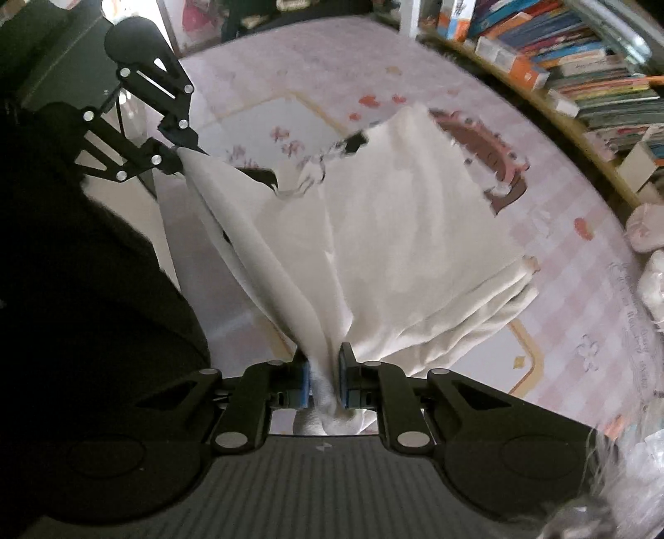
Q1. Find the distance between the surface at column 184, row 215 and the camera.
A1. 32.3 centimeters

Q2. Estimate how far the cream garment seen at column 386, row 232 lies from the play mat seen at column 573, row 332 in the physical scene.
A2. 23.3 centimeters

Q3. Find the distance between the surface at column 159, row 177 and the camera.
A3. 35.4 centimeters

Q4. Guess how far the play mat seen at column 573, row 332 is from the lens.
A4. 24.8 centimeters

Q5. I need to know: is the surface at column 371, row 80 nearer the camera than the cream garment seen at column 386, row 232 is? True or false?
A5. false

Q6. Answer this for the image: the surface at column 249, row 151 closer to the camera than the surface at column 510, row 308? True or false?
A6. false

Q7. Using depth, how far is the surface at column 371, row 80 from the surface at column 159, row 177?
A7. 35.8 centimeters

